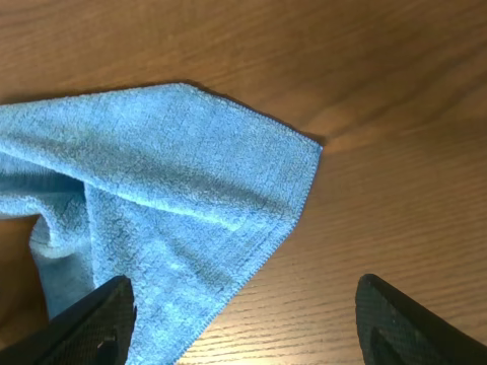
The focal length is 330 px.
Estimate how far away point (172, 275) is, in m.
0.263
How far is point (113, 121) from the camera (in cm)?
28.3
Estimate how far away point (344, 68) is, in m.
0.250
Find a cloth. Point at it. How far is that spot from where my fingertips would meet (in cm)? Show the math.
Where the fingertips would meet: at (239, 301), depth ≈ 9.5 cm
Cloth: at (160, 176), depth ≈ 26.5 cm
Ahead = object depth − fingertip depth = 26.5 − 9.5 = 17.0 cm
Right of the fingertips ≈ -6.4 cm
Down from the fingertips ≈ -3.8 cm
Distance = √(ahead² + right² + down²) = √(17.0² + (-6.4)² + (-3.8)²) = 18.6 cm
